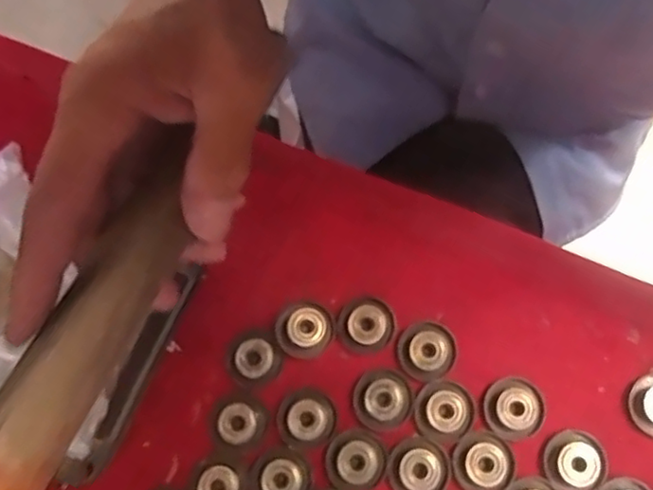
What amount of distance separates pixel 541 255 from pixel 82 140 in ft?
0.855

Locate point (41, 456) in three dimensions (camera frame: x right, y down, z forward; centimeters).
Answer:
(-8.9, 6.6, 20.3)

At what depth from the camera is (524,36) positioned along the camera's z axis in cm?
36.9

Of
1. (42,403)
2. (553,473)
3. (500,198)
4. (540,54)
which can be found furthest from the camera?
(500,198)

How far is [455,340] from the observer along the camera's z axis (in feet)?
1.176

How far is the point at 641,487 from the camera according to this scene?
0.333 metres

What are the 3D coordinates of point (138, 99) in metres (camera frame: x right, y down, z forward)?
(-0.066, -0.051, 0.222)

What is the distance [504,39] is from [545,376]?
0.206 metres

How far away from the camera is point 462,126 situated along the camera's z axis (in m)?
0.498

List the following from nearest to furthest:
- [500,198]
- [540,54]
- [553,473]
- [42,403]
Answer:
[42,403] < [553,473] < [540,54] < [500,198]

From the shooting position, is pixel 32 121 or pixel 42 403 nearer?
pixel 42 403

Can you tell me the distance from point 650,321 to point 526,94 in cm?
19.2

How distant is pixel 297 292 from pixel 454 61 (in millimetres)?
205

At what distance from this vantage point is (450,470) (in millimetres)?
341

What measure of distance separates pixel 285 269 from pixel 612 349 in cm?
19.6

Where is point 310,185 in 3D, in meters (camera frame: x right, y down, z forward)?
(-0.010, -0.036, 0.381)

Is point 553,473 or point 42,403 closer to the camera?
point 42,403

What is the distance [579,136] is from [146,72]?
0.376 metres

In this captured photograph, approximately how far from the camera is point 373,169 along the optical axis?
542 mm

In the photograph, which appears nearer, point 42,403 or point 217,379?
point 42,403

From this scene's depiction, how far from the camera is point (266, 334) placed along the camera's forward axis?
0.370m

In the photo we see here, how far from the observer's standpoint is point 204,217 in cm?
24.6

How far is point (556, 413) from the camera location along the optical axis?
0.345 meters
